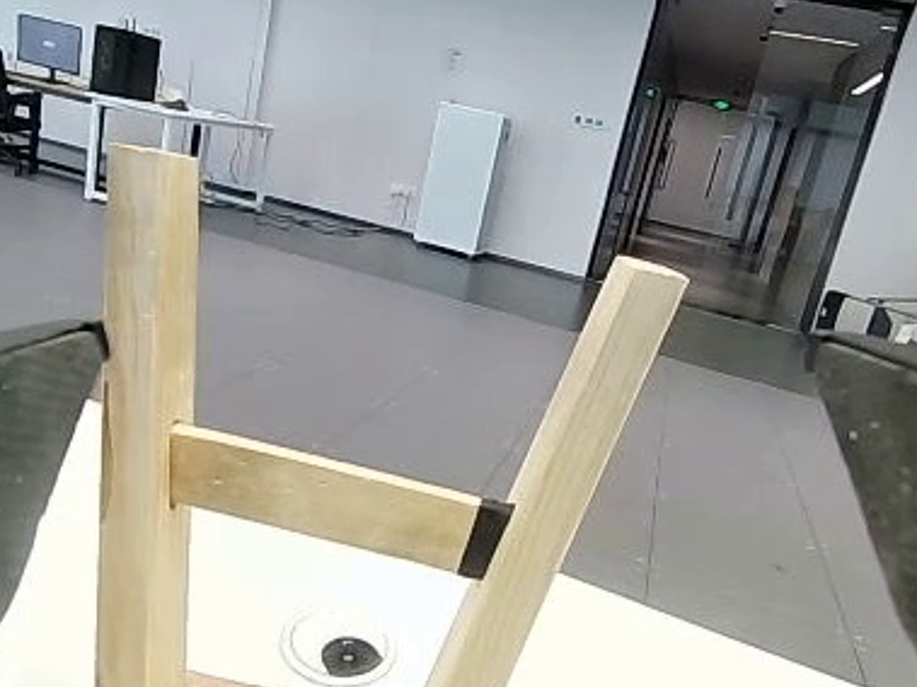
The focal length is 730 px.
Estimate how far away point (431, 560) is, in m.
0.249
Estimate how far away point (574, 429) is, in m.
0.241
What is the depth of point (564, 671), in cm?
37.7
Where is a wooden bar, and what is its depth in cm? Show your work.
Location: (625, 327)
Edges: (501, 542), (558, 568)
Apparent span = sqrt((558 - 501)^2 + (568 - 542)^2) = 63 px
Physical span: about 2.1 cm
Distance = focal length * physical span / apparent span = 730 * 2.1 / 63 = 24.3 cm
